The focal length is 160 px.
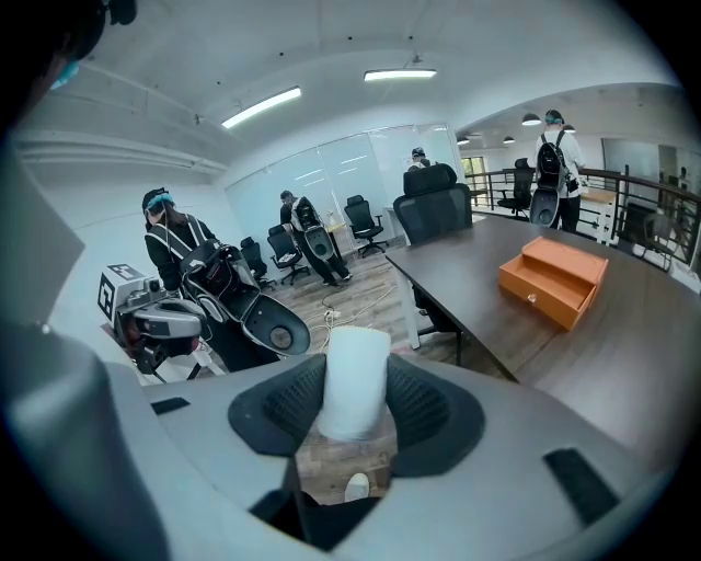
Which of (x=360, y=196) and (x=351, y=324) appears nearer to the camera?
(x=351, y=324)

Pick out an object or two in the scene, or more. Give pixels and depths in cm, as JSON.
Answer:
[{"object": "upright white roll", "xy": [356, 384], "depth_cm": 9.9}]

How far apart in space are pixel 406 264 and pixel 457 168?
424.2cm

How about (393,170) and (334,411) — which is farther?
(393,170)

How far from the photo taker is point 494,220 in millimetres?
815

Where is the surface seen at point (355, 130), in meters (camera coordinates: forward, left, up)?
(2.716, -0.043, 2.979)

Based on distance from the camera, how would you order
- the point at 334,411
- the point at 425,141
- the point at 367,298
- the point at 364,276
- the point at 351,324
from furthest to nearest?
the point at 425,141
the point at 364,276
the point at 367,298
the point at 351,324
the point at 334,411

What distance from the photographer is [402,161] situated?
3054mm

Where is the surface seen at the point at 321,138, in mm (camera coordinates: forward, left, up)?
(2704, 635, 2773)

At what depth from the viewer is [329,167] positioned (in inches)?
116.24

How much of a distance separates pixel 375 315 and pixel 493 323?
1.367 meters

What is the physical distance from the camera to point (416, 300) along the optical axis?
96.6cm

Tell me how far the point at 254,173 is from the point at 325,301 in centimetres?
302.6

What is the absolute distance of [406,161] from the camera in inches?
120.46

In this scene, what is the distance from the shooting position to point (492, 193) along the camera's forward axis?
2.803 meters

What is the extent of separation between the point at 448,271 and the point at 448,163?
4.179m

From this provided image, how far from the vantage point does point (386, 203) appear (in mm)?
3340

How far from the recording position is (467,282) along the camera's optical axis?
1.529 ft
